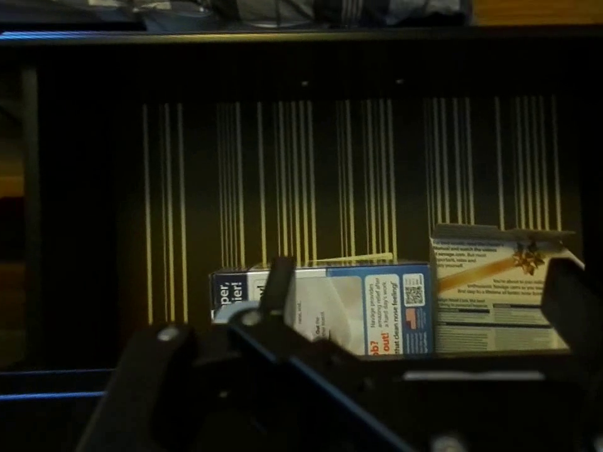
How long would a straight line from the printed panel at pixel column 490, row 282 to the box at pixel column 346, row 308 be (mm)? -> Approximately 212 millimeters.
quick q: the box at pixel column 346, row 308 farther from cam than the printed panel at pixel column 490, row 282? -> Nope
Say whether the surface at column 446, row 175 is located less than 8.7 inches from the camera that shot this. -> Nope
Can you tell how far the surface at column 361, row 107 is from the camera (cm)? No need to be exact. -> About 52 centimeters.
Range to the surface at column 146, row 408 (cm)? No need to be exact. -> 9 centimeters or so.
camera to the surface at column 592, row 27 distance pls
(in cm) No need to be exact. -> Close to 37 centimeters.
